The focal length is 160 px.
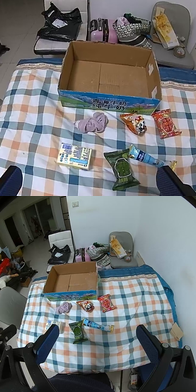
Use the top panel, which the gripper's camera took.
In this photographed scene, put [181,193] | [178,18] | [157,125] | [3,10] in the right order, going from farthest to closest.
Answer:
[3,10] > [178,18] > [157,125] > [181,193]

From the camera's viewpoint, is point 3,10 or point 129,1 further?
point 3,10

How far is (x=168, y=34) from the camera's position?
1.22 m

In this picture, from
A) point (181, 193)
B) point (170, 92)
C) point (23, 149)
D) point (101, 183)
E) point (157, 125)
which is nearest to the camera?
point (181, 193)

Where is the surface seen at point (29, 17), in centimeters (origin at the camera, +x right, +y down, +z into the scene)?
(-108.5, -135.8, 230.2)

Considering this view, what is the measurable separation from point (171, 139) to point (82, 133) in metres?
0.31

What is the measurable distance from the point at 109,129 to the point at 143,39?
3.237 ft

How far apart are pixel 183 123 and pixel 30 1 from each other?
11.180 feet

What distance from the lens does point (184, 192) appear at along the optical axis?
0.07 metres

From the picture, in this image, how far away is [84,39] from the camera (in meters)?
1.27

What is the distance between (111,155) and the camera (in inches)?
18.52

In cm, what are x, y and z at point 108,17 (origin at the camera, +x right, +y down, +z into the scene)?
(10.8, -74.8, 139.0)

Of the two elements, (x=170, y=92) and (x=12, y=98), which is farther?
(x=170, y=92)

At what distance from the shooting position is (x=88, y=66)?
2.241ft

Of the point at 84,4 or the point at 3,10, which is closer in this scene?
the point at 84,4

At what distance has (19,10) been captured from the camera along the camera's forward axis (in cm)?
249.6

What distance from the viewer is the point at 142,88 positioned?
2.084 ft

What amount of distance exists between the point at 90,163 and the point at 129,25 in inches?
41.87

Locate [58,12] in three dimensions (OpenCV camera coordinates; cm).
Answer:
(-32.3, -74.7, 125.7)

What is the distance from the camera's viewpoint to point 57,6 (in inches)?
49.60

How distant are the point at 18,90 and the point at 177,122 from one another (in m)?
0.63

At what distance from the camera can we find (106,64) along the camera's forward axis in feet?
2.29

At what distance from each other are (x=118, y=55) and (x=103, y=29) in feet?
2.37
